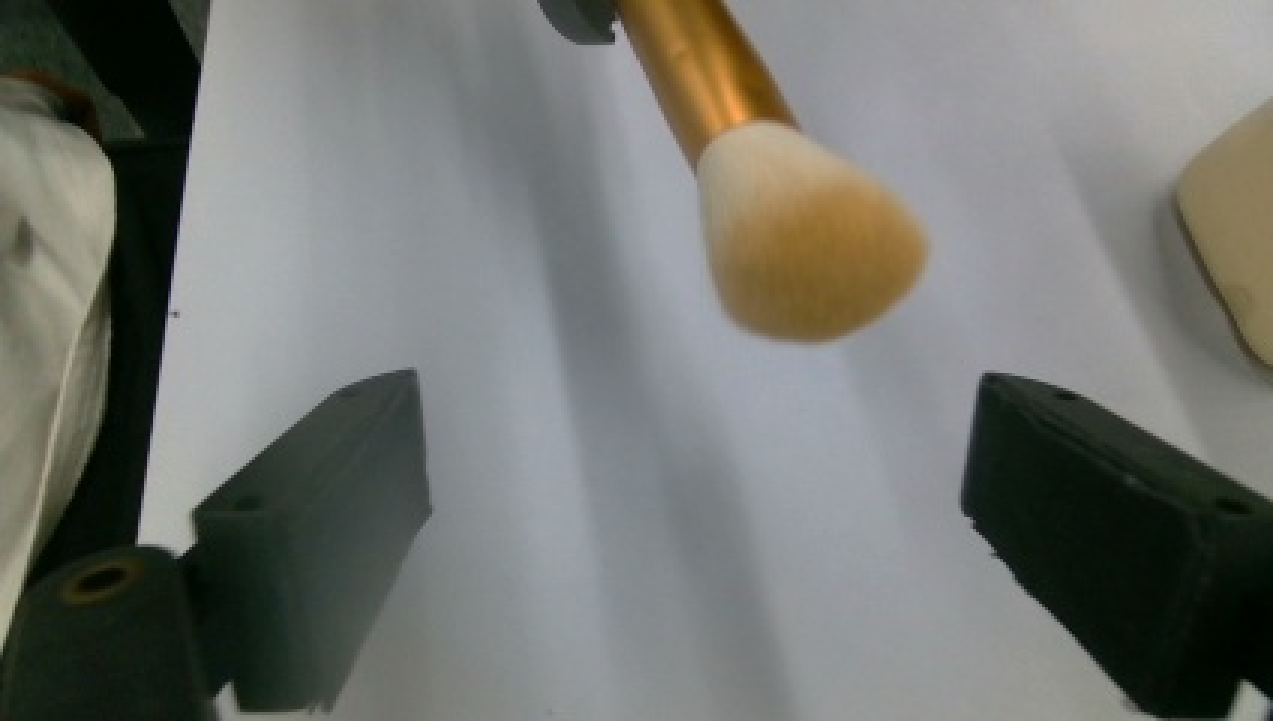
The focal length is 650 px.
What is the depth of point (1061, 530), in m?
0.078
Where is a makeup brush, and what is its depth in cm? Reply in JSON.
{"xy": [812, 232], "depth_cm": 8.7}
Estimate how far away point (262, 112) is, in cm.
21.5
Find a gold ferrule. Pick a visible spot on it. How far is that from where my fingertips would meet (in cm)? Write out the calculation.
Where the fingertips would meet: pixel (687, 397), depth ≈ 11.2 cm
Gold ferrule: pixel (713, 85), depth ≈ 10.3 cm
Forward = object depth − fingertip depth = 10.3 − 11.2 = -0.9 cm
Right of the fingertips ≈ 0.3 cm
Down from the fingertips ≈ -5.0 cm
Distance = √(forward² + right² + down²) = √((-0.9)² + 0.3² + (-5.0)²) = 5.1 cm
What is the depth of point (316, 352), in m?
0.187
